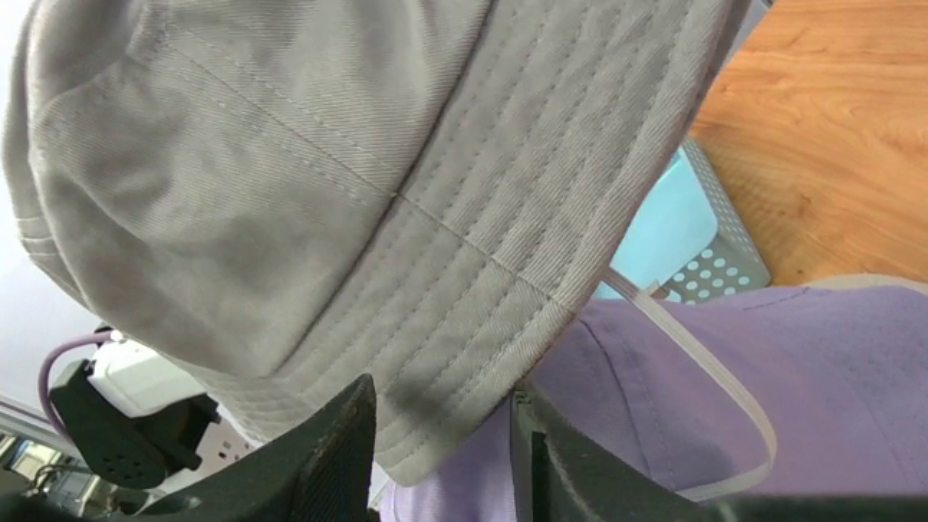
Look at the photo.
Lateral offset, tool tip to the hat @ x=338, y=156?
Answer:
Left: 0.024 meters
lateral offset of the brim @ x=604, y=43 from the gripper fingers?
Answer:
Right: 0.033 meters
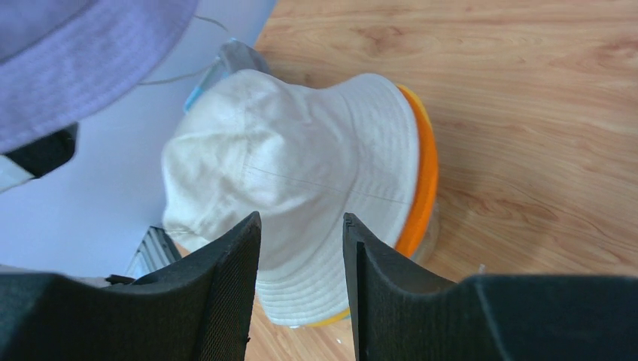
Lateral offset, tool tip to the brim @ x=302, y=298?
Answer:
Left: 0.006 meters
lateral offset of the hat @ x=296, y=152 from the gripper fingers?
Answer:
Left: 0.007 meters
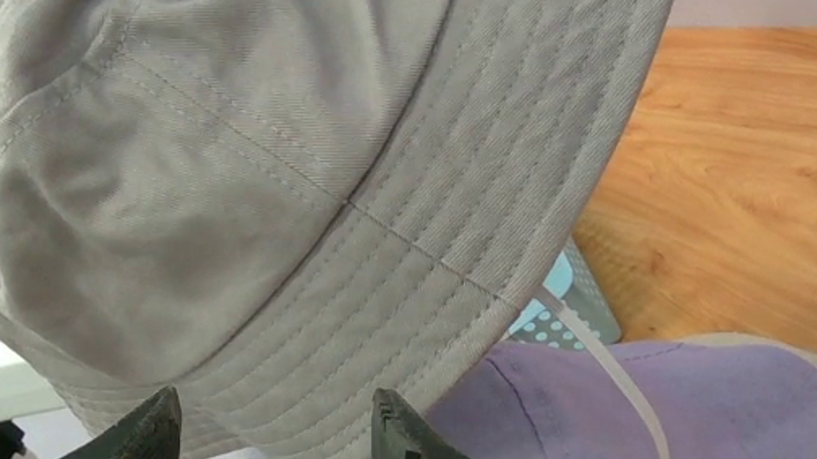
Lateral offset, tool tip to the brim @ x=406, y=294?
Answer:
Right: 0.030 meters
